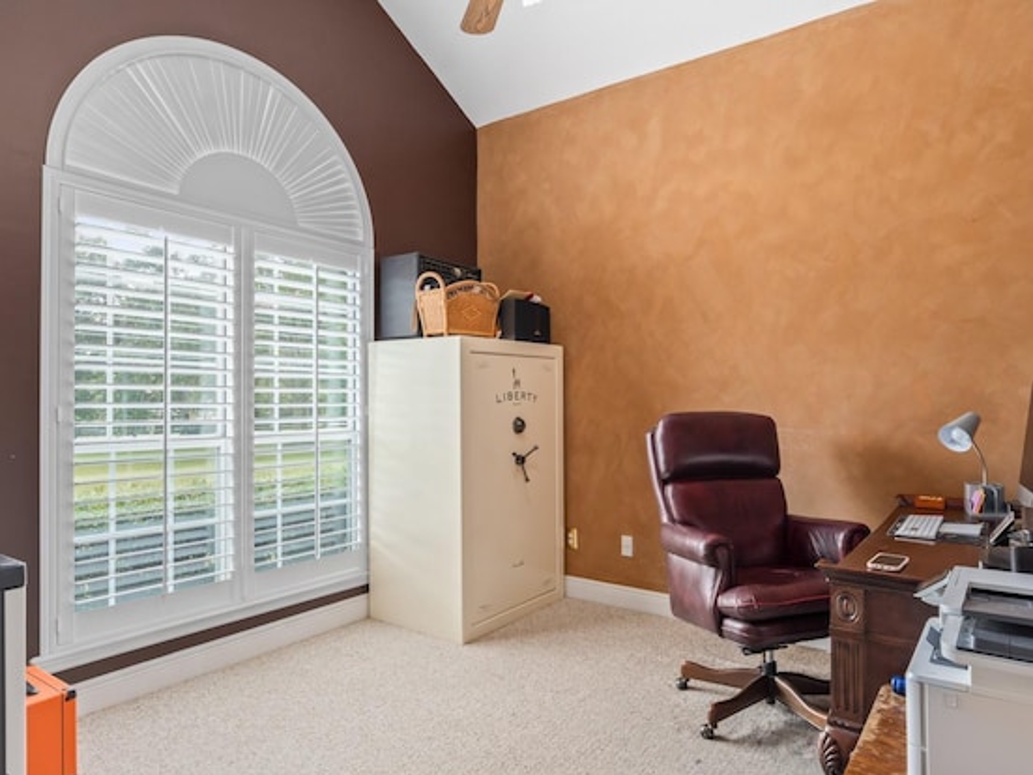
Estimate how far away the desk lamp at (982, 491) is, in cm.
239.1
